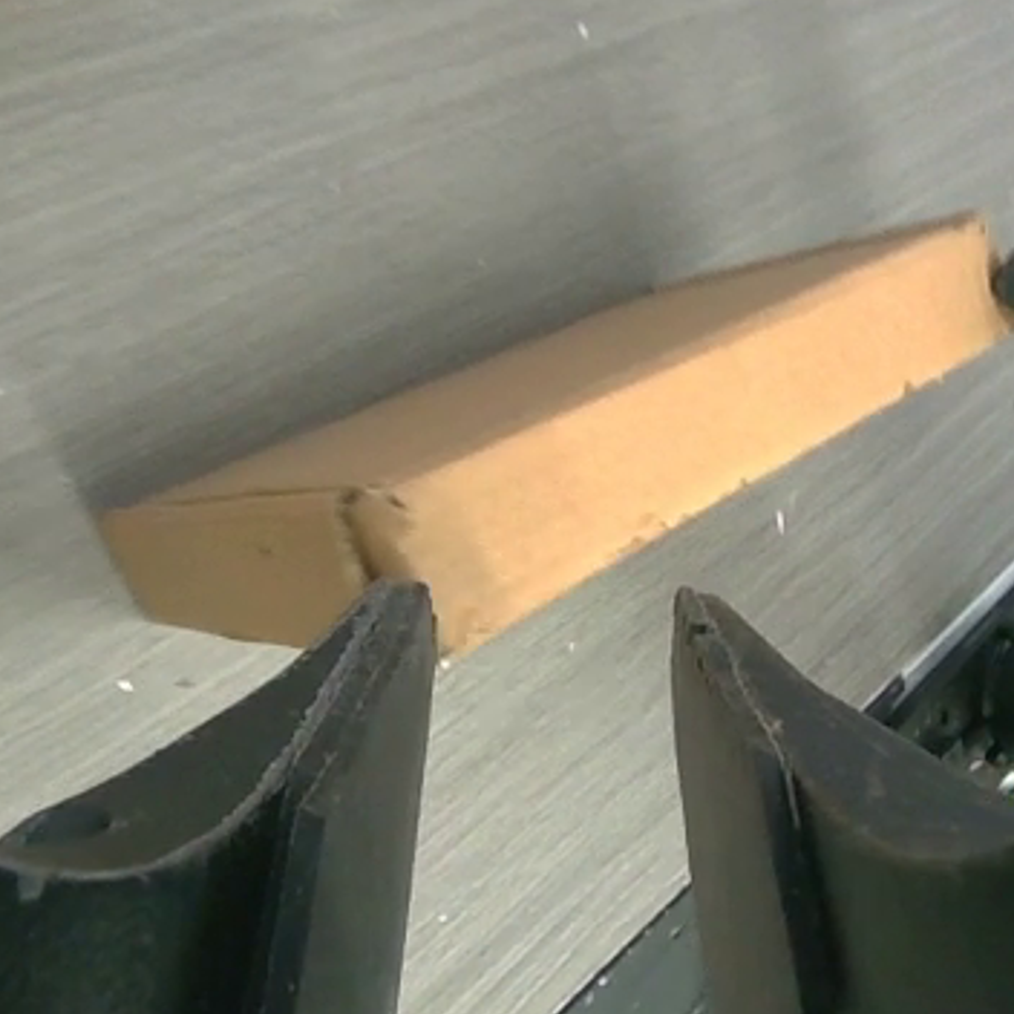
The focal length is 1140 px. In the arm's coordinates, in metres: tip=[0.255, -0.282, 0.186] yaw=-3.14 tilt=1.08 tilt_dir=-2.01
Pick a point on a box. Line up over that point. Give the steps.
Box: at (508, 476)
Going straight down, the gripper lands at: (259, 578)
Gap right in the picture ≈ 0.020 m
Gap up in the picture ≈ 0.019 m
Picture right, in the arm's axes = (cos(yaw), sin(yaw)) = (cos(-3.14), sin(-3.14)) = (-1.000, -0.002)
Picture up, in the arm's axes = (-sin(yaw), cos(yaw)) = (0.002, -1.000)
Move = gap right × picture right + gap up × picture up = 0.020 × (-1.000, -0.002) + 0.019 × (0.002, -1.000) = (-0.020, -0.019) m
New position = tip + move = (0.255, -0.282) + (-0.020, -0.019) = (0.235, -0.301) m
Distance to move = √((-0.020)² + (-0.019)²) = 0.028 m
Lined up before moving (within 0.02 m)? 0.028 ≥ 0.02, so no
